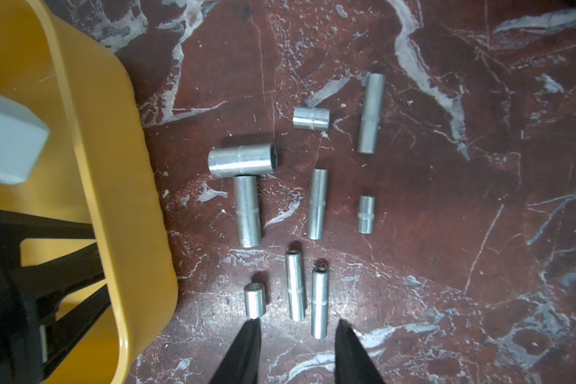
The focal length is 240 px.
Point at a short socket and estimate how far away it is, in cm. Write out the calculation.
Position in the image: (311, 118)
Opposite edges: (293, 117), (329, 120)
Apparent size = sqrt((329 - 293)^2 + (120 - 117)^2) = 36 px
Actual size: about 2.4 cm
Depth = focal length * actual size / apparent size = 240 * 2.4 / 36 = 16.0 cm
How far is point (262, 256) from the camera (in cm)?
19.1
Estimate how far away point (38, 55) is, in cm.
19.3
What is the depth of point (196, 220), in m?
0.20
